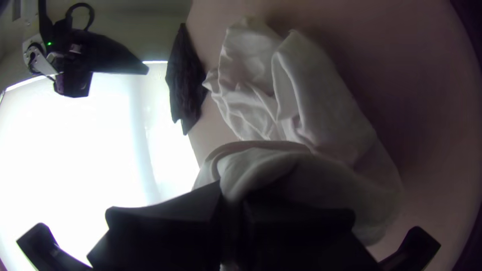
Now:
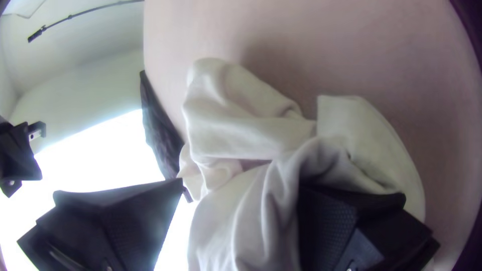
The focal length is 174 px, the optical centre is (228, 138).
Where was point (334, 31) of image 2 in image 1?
[301, 4]
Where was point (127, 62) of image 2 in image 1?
[164, 22]
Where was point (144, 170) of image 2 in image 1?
[157, 105]
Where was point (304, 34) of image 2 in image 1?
[291, 5]
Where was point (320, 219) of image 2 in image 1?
on the gripper
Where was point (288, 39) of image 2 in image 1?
[286, 7]
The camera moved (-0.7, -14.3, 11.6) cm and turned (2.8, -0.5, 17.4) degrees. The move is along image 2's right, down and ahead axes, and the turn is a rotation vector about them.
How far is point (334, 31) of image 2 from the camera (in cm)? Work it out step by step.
Same point in image 1: (301, 4)
Lens distortion: too large to triangulate
Estimated depth ≈ 5.7 cm
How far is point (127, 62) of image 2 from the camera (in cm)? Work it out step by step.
Same point in image 1: (164, 22)
Lens distortion: too large to triangulate
Estimated depth ≈ 115.3 cm
